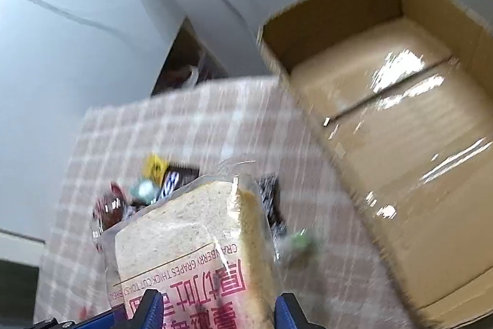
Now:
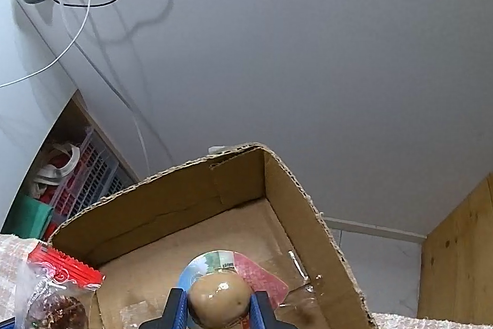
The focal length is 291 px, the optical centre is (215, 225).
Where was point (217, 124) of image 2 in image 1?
hidden
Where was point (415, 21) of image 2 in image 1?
out of view
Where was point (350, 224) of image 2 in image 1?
hidden
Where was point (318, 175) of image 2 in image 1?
hidden
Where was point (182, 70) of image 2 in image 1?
out of view
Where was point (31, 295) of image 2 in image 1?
moved
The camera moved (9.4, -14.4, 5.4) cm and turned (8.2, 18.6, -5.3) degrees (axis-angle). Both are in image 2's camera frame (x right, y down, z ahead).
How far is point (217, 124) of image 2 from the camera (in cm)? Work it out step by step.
Same point in image 1: hidden, so can't triangulate
Estimated depth ≈ 60.5 cm
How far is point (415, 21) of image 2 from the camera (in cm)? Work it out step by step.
Same point in image 1: out of view, so can't triangulate
Estimated depth ≈ 25.1 cm
